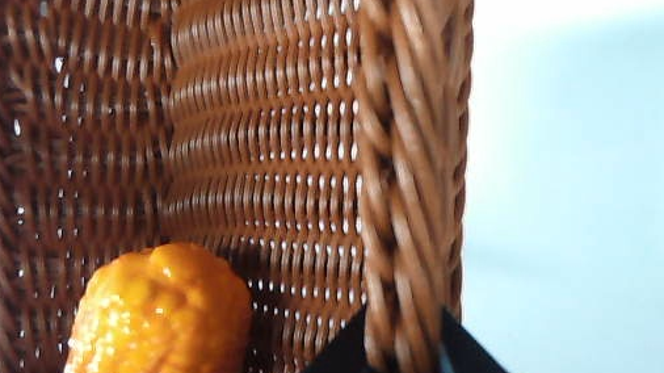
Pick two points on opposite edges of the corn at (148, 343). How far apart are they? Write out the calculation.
Actual size ≈ 5.1 cm
Opposite edges: (72, 334), (245, 356)
Apparent size = √((245 - 72)² + (356 - 334)²) = 174 px
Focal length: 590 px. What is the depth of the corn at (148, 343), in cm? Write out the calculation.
Depth = focal length · actual size / apparent size = 590 · 5.1 / 174 = 17.3 cm
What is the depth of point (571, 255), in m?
0.35
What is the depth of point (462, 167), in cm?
12.1
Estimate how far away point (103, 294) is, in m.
0.18
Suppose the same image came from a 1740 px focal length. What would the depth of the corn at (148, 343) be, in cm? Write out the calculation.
Depth = focal length · actual size / apparent size = 1740 · 5.1 / 174 = 51.0 cm
